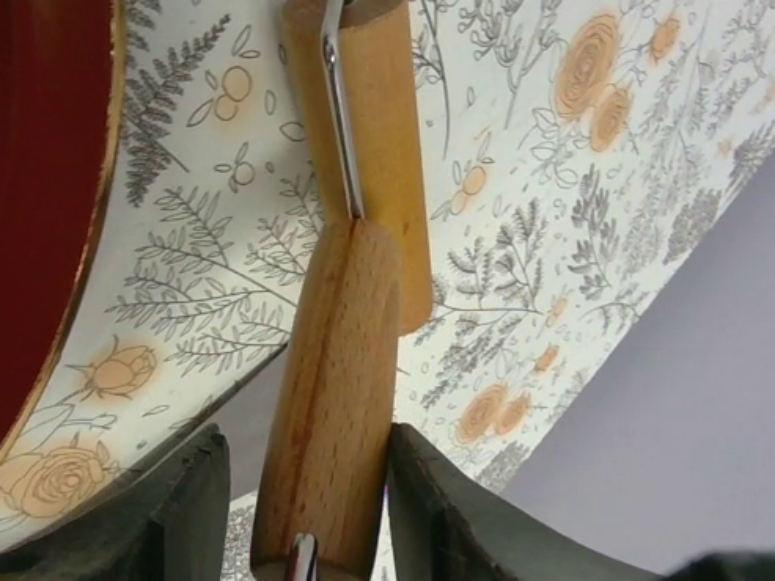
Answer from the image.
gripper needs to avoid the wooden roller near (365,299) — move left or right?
Left
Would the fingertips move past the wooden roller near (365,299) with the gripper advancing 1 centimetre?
Nope
